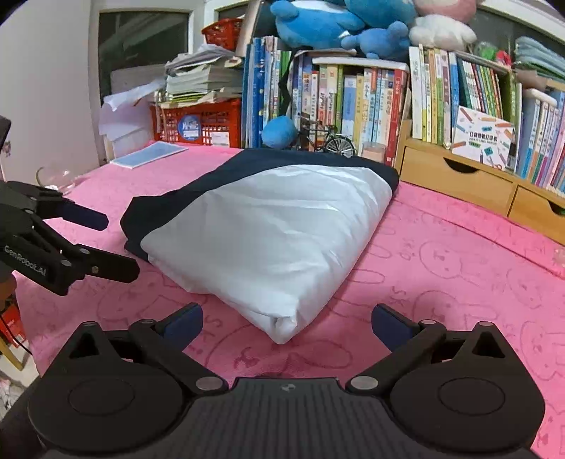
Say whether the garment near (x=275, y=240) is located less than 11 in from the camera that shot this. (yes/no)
yes

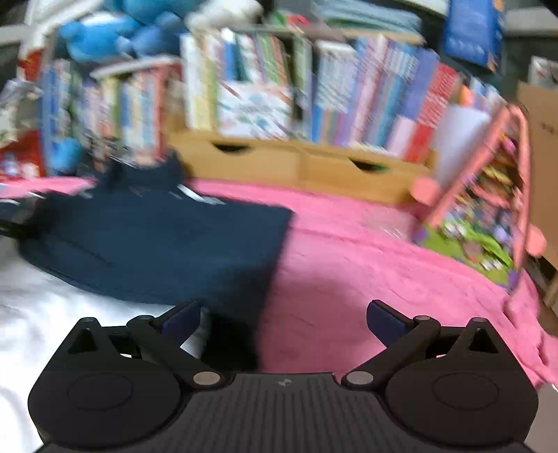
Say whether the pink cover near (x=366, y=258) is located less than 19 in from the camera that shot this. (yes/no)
yes

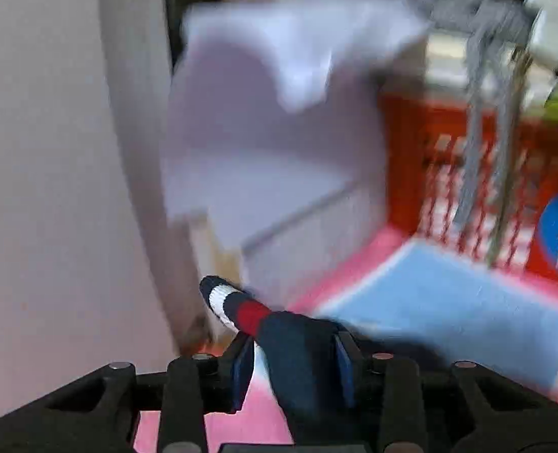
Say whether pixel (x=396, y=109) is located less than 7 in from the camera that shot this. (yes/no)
no

